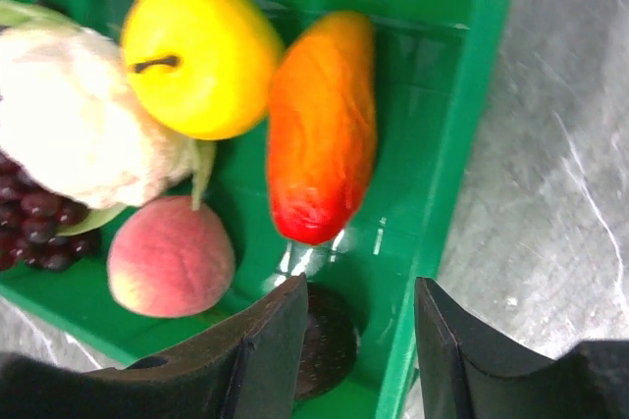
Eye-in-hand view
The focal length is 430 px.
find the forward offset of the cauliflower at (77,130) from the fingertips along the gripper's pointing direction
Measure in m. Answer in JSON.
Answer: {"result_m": 0.101}
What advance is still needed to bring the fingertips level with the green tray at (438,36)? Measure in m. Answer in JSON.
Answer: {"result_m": 0.132}
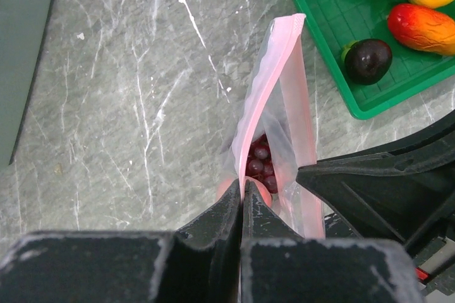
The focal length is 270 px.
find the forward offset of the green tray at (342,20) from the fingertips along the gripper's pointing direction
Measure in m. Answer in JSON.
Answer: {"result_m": 0.350}
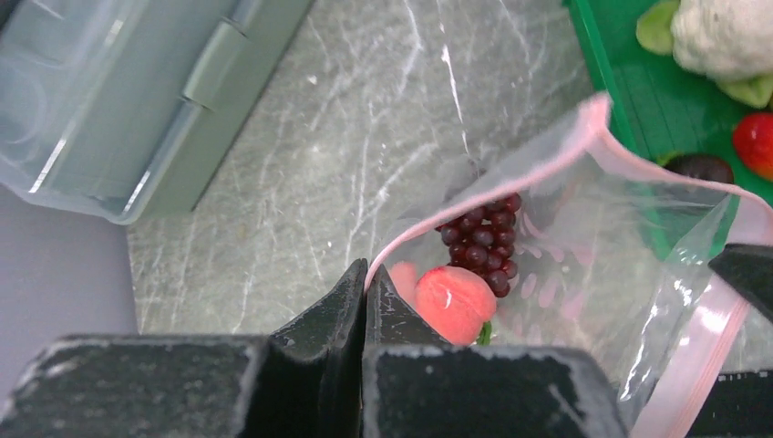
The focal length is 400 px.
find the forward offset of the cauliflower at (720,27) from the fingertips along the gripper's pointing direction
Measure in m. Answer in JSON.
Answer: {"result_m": 0.299}
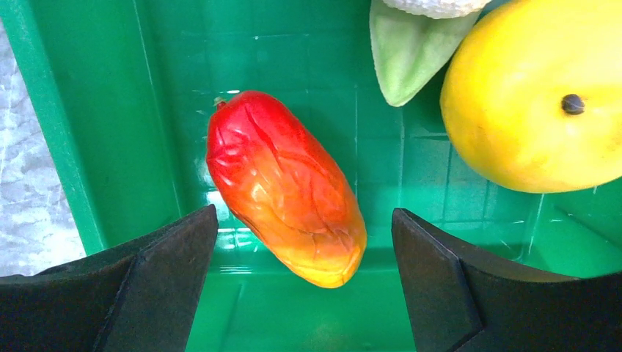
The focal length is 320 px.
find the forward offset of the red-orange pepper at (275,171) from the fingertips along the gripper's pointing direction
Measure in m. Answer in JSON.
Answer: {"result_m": 0.006}
